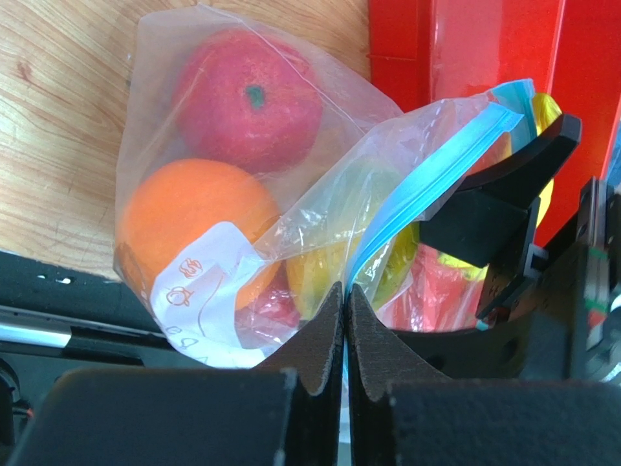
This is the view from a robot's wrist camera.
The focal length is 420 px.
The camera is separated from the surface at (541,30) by 40.4 centimeters.
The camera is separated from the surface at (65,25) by 21.0 centimeters.
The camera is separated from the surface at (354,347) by 9.0 centimeters.
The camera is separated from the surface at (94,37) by 21.8 centimeters.
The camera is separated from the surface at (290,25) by 26.8 centimeters.
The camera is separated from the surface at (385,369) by 7.6 centimeters.
